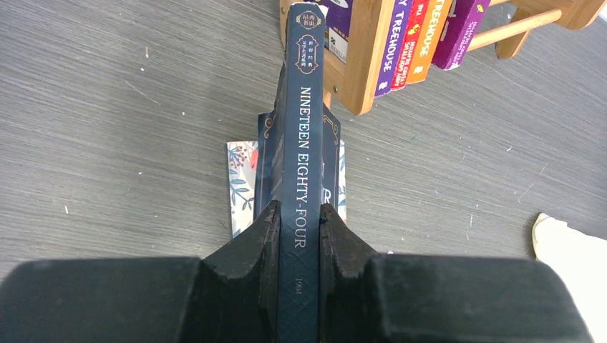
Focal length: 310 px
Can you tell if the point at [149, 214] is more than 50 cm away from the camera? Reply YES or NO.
NO

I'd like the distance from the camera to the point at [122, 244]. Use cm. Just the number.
29.9

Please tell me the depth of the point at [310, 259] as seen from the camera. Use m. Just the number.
0.118

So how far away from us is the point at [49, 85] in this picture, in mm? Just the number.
275

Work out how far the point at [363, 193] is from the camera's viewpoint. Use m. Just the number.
0.397

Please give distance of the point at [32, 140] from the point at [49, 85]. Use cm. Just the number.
5.2

